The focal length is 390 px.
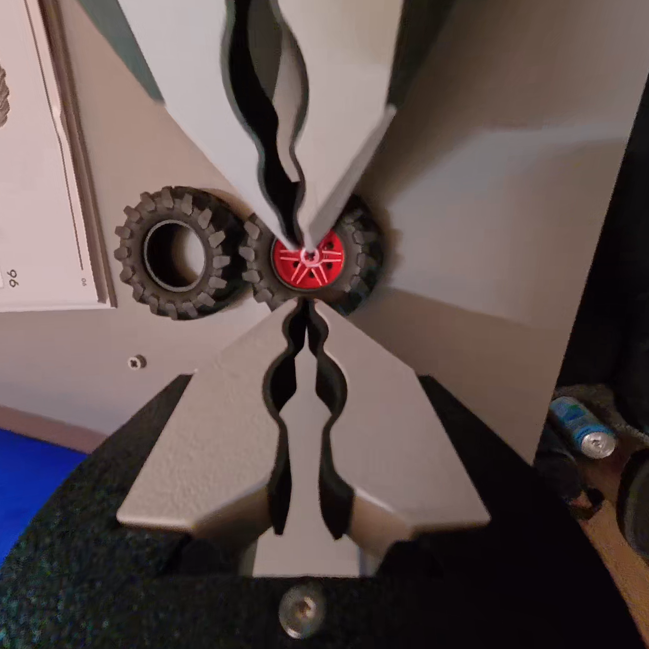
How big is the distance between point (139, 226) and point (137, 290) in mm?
27

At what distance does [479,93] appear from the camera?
15.0cm

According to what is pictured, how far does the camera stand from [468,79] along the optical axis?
150 mm

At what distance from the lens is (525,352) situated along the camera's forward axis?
167mm

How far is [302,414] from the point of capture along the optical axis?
0.625 feet

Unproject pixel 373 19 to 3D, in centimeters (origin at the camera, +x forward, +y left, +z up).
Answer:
(8.0, -0.9, 5.9)

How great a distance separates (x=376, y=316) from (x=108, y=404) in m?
0.156

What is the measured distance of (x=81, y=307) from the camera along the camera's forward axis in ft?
0.639

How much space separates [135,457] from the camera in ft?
0.236

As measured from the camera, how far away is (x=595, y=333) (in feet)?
0.746

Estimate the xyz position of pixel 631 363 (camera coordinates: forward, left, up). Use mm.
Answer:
(225, -171, -23)

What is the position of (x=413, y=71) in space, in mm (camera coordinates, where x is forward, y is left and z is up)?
(88, -19, 54)

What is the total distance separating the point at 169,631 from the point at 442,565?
3.9cm

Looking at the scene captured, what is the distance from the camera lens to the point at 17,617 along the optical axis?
0.158ft

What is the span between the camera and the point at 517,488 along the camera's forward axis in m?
0.070
